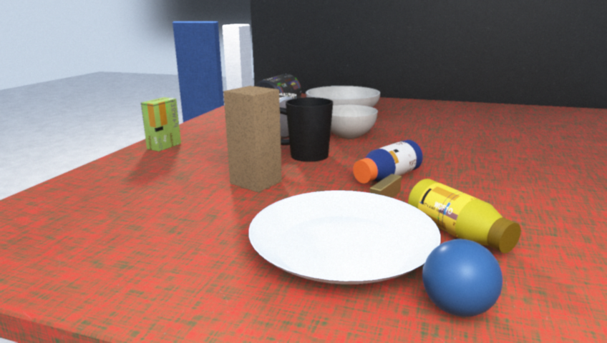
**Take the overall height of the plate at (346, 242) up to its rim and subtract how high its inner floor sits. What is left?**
0.8 inches

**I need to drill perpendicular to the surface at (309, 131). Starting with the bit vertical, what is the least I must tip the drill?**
86 deg

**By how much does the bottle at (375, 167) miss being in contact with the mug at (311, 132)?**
3.5 inches

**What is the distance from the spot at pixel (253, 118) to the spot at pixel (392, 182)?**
7.2 inches

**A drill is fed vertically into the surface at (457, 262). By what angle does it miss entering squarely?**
38 deg

